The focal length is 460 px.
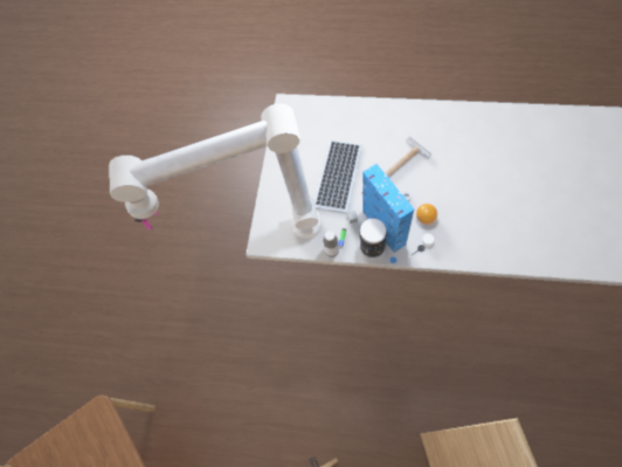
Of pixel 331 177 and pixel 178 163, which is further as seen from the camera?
pixel 331 177

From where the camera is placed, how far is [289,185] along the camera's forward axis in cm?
134.7

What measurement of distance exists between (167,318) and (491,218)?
1.651 metres

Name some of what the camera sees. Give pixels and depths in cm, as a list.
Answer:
- keyboard [338,176]: 172.0 cm
- hammer [408,156]: 171.3 cm
- box [387,206]: 138.2 cm
- jar [373,238]: 146.9 cm

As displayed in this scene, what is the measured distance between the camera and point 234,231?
2.563m

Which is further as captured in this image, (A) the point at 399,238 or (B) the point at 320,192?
(B) the point at 320,192

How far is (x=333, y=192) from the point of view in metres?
1.693

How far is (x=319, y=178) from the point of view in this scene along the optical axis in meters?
1.725

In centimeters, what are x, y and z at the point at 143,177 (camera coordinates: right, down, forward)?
(-41.8, -14.1, 116.8)

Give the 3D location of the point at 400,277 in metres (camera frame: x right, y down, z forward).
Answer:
(0.460, 0.228, 2.359)

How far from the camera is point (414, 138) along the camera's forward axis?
5.812ft

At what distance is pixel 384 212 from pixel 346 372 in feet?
3.436

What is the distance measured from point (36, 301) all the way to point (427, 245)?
82.23 inches

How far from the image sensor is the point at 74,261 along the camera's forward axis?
2.583 meters

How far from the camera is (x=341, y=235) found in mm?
1615

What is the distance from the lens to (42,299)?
251.1 centimetres

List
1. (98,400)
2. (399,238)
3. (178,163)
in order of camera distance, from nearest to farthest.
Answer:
(178,163)
(399,238)
(98,400)

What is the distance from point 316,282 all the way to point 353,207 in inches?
31.85
